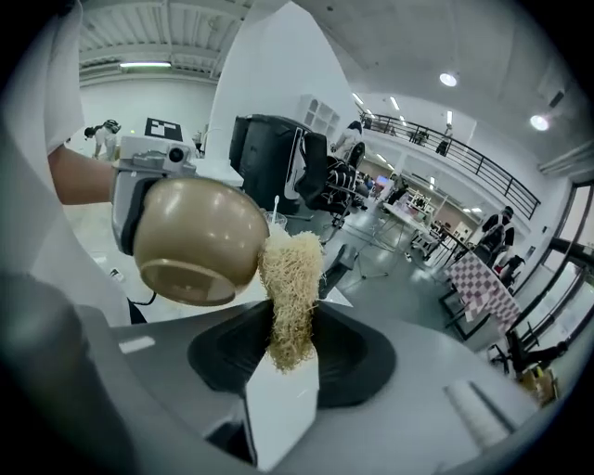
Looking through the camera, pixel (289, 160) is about 55.2 in away.
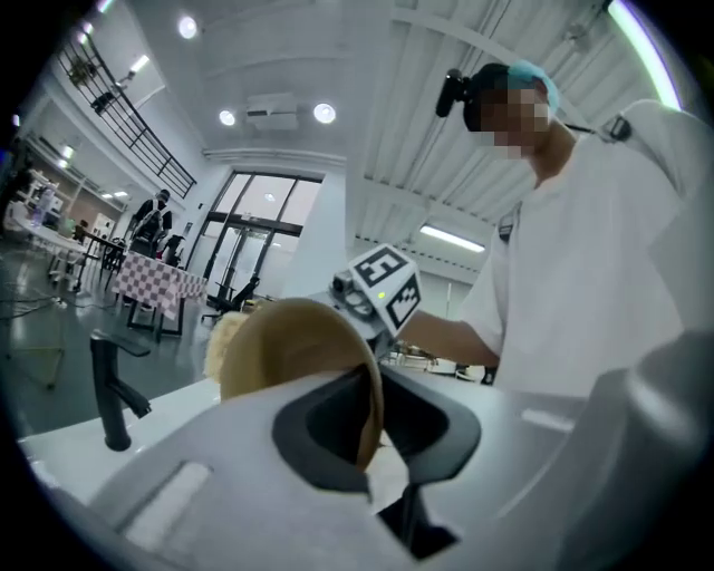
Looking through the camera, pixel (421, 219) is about 110.5 in away.
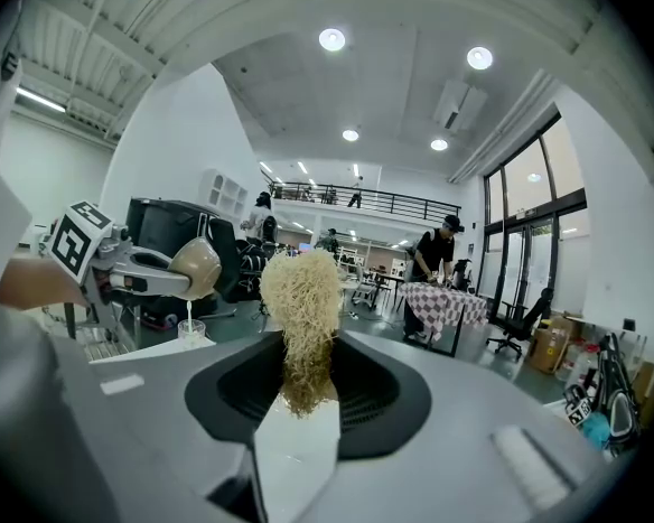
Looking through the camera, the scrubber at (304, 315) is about 3.9 in away.
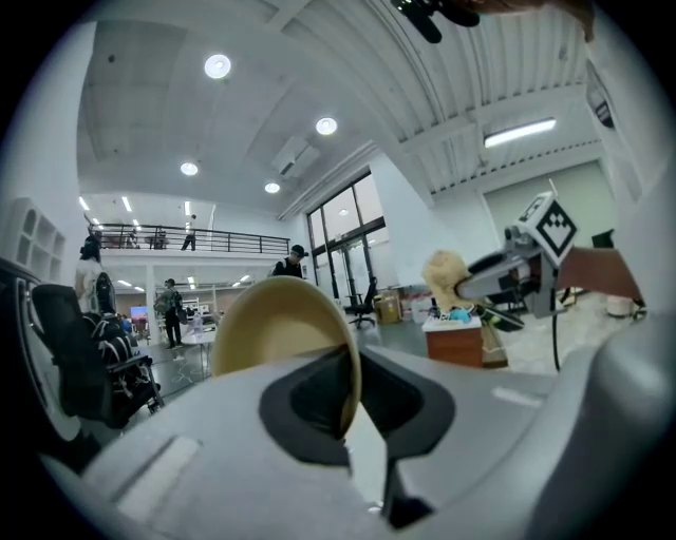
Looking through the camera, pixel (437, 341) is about 40.3 in away.
